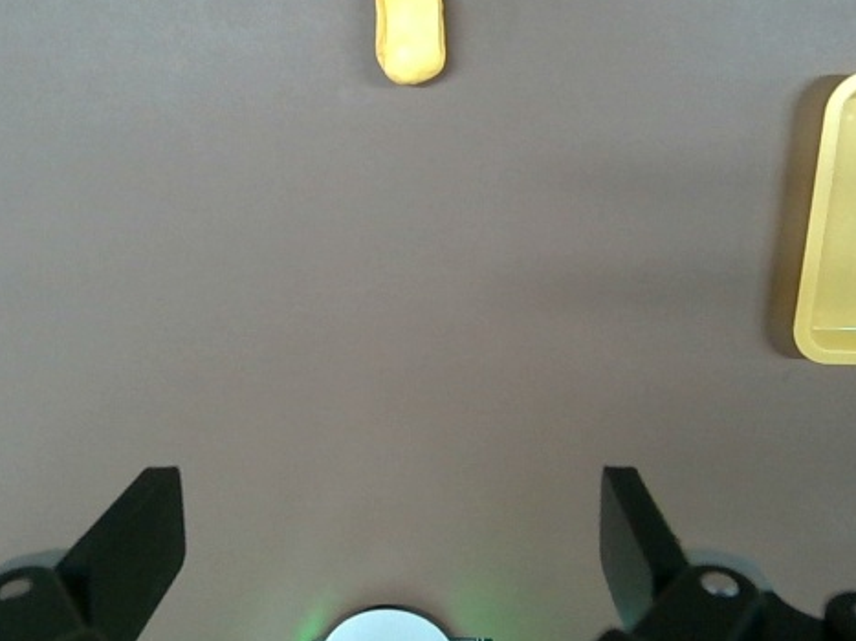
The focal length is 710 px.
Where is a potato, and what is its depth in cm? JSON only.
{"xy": [411, 26], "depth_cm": 55.4}
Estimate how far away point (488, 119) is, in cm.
62.3
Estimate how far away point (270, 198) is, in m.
0.64
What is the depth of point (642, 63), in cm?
61.0
